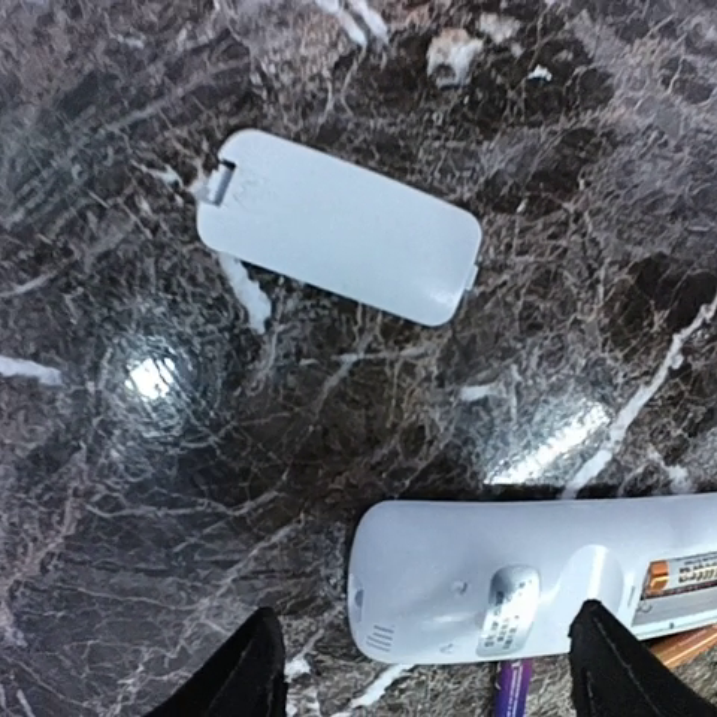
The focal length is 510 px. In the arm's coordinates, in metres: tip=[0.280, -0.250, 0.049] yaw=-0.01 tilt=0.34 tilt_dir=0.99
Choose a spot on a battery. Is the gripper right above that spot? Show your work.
Battery: pixel (693, 571)
Where the gripper would land: (415, 589)
Offset right in the image ≈ 0.077 m
Offset up in the image ≈ -0.009 m (measured in the arm's xy plane; from this camera angle, the point appears above the landing spot)
Image right, in the arm's axes = (cos(yaw), sin(yaw)) = (cos(-0.01), sin(-0.01)) = (1.000, -0.010)
Image up, in the arm's axes = (-sin(yaw), cos(yaw)) = (0.010, 1.000)
Move = offset right × image right + offset up × image up = 0.077 × (1.000, -0.010) + (-0.009) × (0.010, 1.000) = (0.077, -0.010) m
New position = tip + move = (0.280, -0.250) + (0.077, -0.010) = (0.357, -0.260) m
Distance to move = √(0.077² + (-0.010)²) = 0.078 m
Lined up (within 0.02 m)? 0.078 ≥ 0.02, so no
